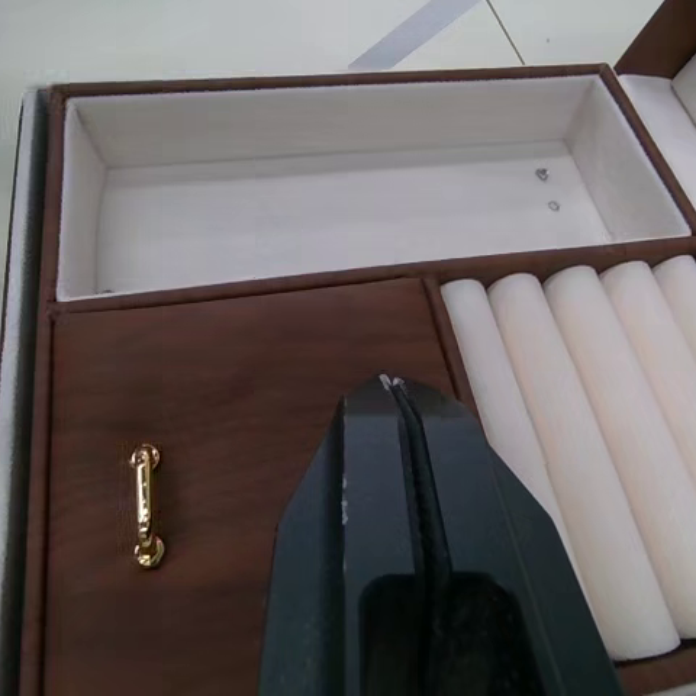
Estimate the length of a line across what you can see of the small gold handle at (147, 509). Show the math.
Real size ≈ 2.1 cm
Edge pixels: (144, 444), (150, 567)
Apparent size = √((150 - 144)² + (567 - 444)²) = 123 px
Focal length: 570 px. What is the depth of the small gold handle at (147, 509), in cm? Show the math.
Distance = focal length × real size / apparent size = 570 × 2.1 / 123 = 9.7 cm
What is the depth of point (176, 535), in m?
0.10
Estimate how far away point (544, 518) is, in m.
0.06
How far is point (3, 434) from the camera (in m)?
0.10
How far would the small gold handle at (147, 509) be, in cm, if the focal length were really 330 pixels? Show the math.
Distance = focal length × real size / apparent size = 330 × 2.1 / 123 = 5.6 cm
